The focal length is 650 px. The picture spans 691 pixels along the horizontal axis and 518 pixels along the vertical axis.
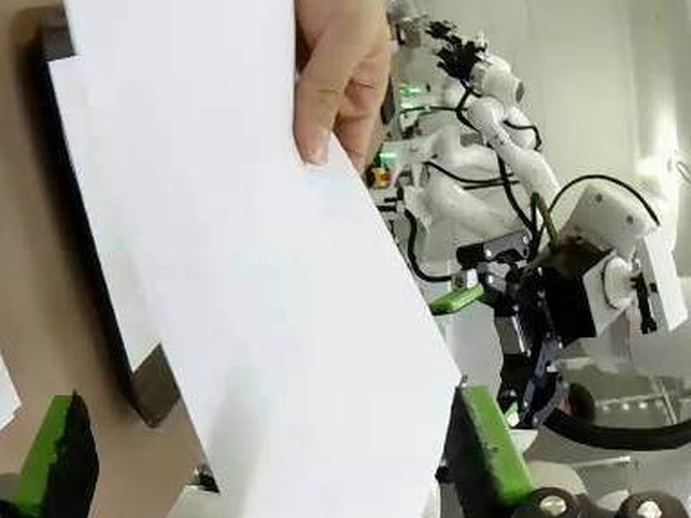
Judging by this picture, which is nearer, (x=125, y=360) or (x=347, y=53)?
(x=347, y=53)

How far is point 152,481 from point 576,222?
0.474 meters

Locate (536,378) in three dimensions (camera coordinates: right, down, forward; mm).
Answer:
(147, 91, 479)

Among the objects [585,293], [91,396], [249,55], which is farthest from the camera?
[91,396]

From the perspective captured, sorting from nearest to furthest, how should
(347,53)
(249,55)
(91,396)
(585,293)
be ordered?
(249,55) → (347,53) → (585,293) → (91,396)

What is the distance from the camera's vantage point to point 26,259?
0.456 meters

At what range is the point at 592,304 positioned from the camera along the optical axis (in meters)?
0.471

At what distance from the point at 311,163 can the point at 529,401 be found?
0.289 metres

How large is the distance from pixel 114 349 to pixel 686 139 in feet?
13.605

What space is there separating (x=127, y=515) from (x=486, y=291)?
39.2 cm

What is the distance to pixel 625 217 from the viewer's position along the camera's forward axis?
484 mm

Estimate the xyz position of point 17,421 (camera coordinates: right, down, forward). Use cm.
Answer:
(-24.0, 12.6, 43.3)

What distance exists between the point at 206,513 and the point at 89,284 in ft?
1.482

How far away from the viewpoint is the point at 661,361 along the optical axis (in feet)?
1.821

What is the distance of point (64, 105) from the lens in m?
0.501

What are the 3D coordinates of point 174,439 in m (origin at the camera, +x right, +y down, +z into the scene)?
(-0.181, 0.198, 0.673)

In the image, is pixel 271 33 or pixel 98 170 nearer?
pixel 271 33

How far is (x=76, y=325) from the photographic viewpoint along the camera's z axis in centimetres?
51.7

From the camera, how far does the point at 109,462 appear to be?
548mm

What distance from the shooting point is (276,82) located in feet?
0.845

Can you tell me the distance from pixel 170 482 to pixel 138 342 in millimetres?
172

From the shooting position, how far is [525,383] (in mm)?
473

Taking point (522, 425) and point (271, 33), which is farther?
point (522, 425)
